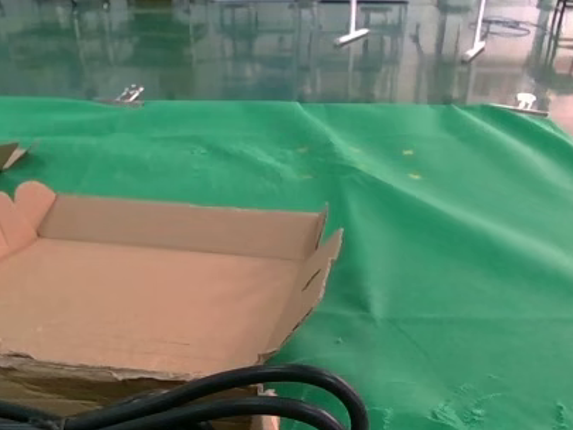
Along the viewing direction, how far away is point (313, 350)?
Looks like 34.1 cm.
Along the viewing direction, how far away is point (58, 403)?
Looks like 28.1 cm.
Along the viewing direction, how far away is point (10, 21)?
Looks like 421.5 cm.
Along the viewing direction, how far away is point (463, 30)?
Looks like 366.2 cm.
